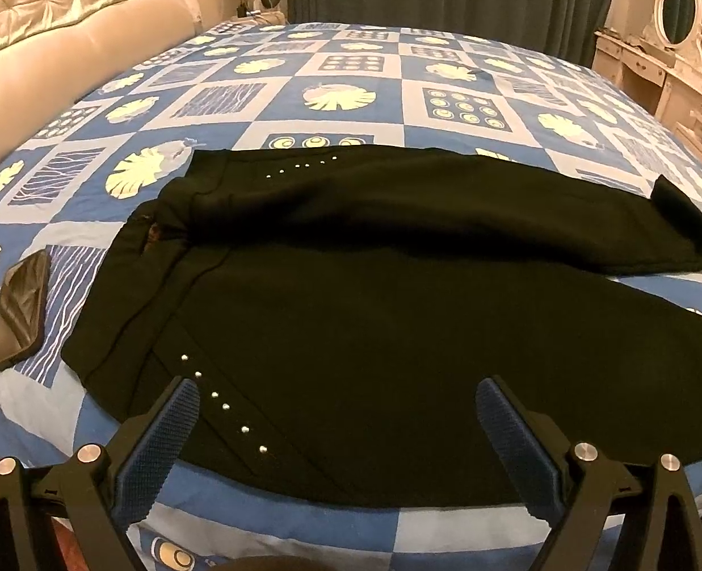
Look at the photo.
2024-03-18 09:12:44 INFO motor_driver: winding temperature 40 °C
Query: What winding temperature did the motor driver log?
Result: The logged winding temperature was 40 °C.
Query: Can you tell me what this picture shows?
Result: A black garment with small shiny studs lies spread out on a bed with a blue patterned cover, with two gripper jaws open in front of it.
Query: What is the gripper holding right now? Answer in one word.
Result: Nothing
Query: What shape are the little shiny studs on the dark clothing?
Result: They are small and round.
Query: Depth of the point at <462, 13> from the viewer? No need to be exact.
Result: 2012 millimeters.
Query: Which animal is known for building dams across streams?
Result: The beaver
